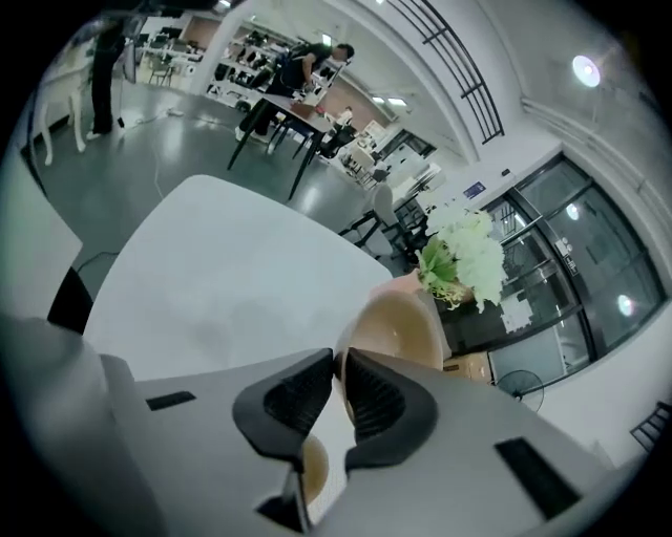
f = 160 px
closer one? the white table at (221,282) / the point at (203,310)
The point at (203,310)
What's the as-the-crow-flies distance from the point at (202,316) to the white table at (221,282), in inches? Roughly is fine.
2 inches
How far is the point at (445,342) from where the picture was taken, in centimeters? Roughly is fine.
292 centimeters
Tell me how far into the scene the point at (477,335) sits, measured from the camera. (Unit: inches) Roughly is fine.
100 inches
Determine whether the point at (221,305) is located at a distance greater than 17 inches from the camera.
No
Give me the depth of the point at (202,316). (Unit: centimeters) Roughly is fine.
17 centimeters
